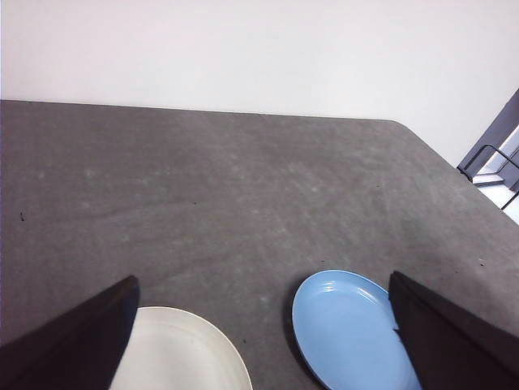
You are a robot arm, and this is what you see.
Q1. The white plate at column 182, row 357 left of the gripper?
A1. yes

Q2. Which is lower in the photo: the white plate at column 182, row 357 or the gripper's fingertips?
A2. In the photo, the white plate at column 182, row 357 appears lower than the gripper's fingertips.

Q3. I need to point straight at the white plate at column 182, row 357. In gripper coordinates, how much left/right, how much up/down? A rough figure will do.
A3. You'd move 0.09 metres to the left and 0.25 metres down.

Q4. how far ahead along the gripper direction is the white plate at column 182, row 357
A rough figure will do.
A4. 0.22 metres in the pointing direction.

